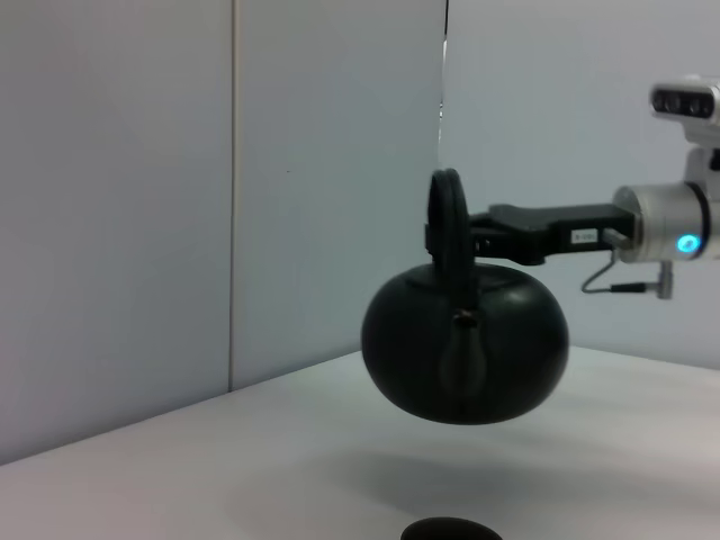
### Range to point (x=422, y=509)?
About 418mm.

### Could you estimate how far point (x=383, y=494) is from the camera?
Maybe 436mm.

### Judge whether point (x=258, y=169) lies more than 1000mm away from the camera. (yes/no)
no

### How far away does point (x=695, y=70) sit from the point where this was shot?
Approximately 746mm.

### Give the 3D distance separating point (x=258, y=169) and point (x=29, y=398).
My estimate is 275mm.

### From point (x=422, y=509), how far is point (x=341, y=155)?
Close to 420mm.

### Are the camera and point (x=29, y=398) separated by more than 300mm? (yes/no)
yes

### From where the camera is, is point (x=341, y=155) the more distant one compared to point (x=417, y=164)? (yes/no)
no

